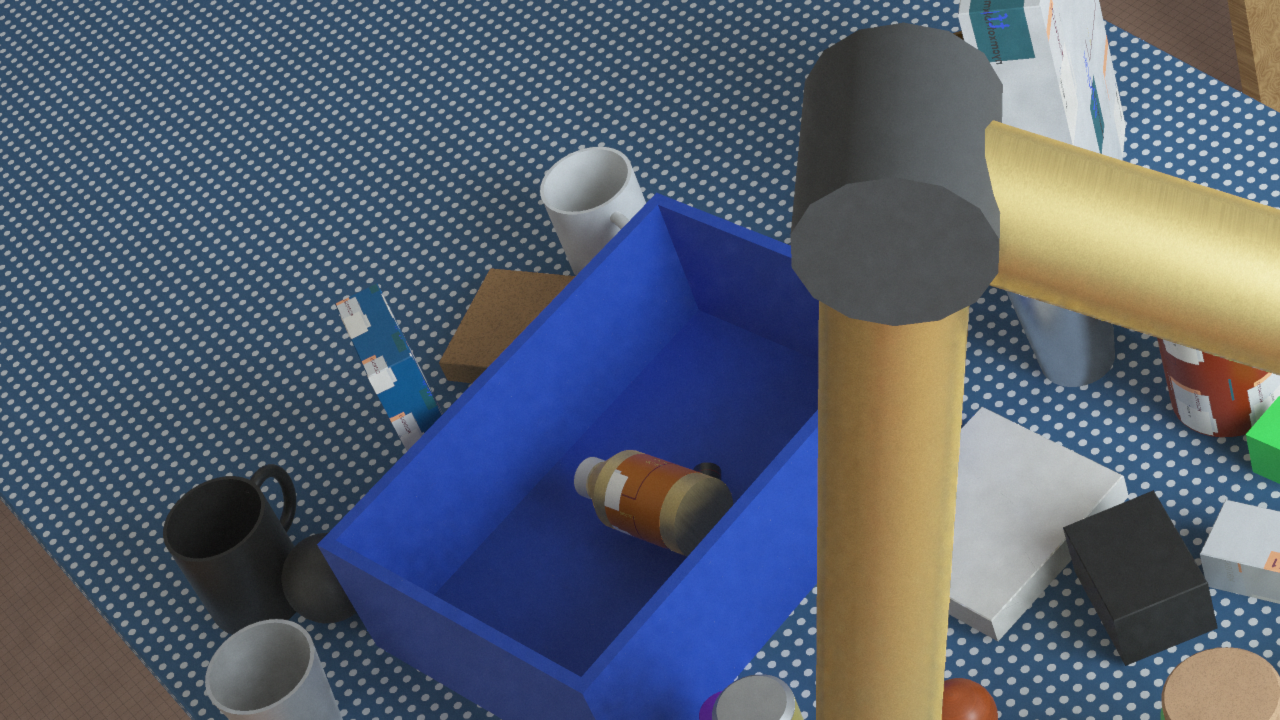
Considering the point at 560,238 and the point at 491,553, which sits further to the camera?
the point at 560,238

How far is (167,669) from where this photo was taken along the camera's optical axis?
2.010 meters

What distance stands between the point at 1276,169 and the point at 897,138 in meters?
1.025

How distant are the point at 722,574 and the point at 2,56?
3.777 ft

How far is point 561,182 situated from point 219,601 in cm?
44.0

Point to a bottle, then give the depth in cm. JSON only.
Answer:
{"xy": [653, 499], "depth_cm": 188.1}

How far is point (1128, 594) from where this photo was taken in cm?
174.4

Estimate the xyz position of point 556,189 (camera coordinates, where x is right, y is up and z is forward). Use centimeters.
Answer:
(-6.7, 13.6, 215.3)

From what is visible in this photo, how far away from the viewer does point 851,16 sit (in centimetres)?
229.7

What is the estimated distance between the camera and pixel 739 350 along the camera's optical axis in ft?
6.763

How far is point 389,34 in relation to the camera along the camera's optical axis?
8.092 ft

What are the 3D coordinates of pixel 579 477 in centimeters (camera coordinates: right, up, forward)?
(-4.4, -8.5, 195.4)

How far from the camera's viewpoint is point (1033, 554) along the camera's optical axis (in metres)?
1.822

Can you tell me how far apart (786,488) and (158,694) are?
1.612 metres

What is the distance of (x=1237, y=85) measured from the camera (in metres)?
3.430

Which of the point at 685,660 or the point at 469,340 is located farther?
the point at 469,340

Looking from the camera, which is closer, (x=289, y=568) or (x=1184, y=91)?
(x=289, y=568)

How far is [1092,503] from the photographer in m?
1.837
